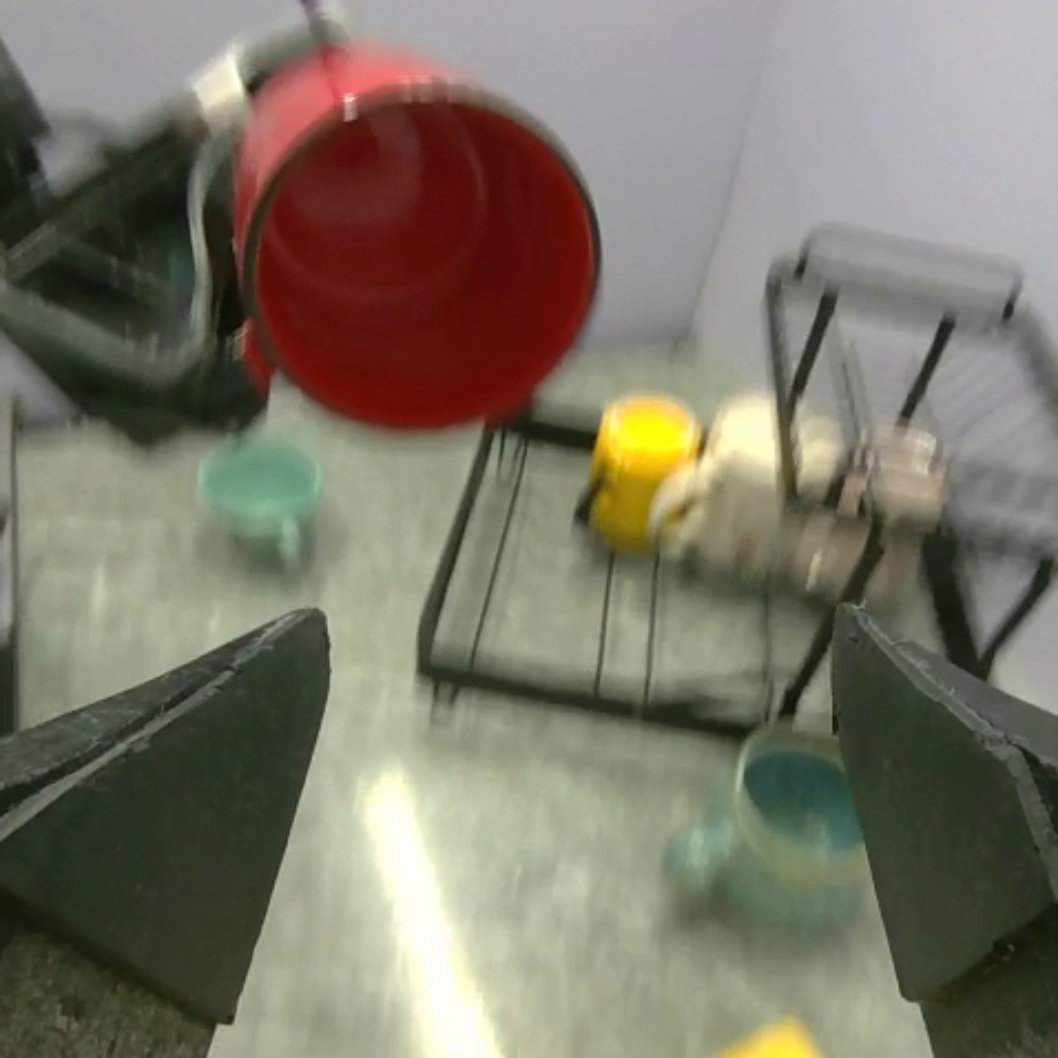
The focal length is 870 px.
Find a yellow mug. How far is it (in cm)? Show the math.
Location: (649, 437)
Edges: (600, 531), (668, 400)
Size in pixels = sqrt((668 - 600)**2 + (531 - 400)**2) = 148 px
True size ~ 12.3 cm
Depth = focal length * true size / size in pixels = 870 * 12.3 / 148 = 72.3 cm
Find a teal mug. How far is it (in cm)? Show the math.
Location: (773, 853)
Edges: (752, 920), (798, 732)
Size in pixels = sqrt((798 - 752)**2 + (920 - 732)**2) = 194 px
True size ~ 11.2 cm
Depth = focal length * true size / size in pixels = 870 * 11.2 / 194 = 50.2 cm
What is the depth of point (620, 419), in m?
0.707
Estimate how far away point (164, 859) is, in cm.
9.5
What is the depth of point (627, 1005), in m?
0.486
